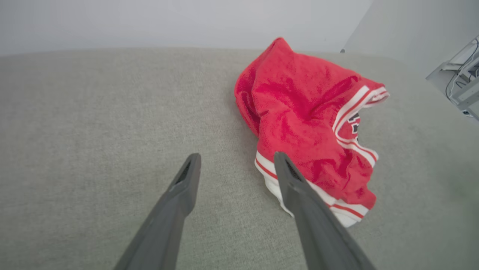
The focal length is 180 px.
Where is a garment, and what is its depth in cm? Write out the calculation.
Position in the image: (301, 96)
Opposite edges: (236, 102), (373, 165)
Size in the image = √((373 - 236)² + (165 - 102)²) = 151 px
Physical size ≈ 16.9 cm
Depth = focal length · physical size / size in the image = 180 · 16.9 / 151 = 20.1 cm
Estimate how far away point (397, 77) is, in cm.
39.5
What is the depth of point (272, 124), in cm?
18.8
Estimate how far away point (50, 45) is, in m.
0.363
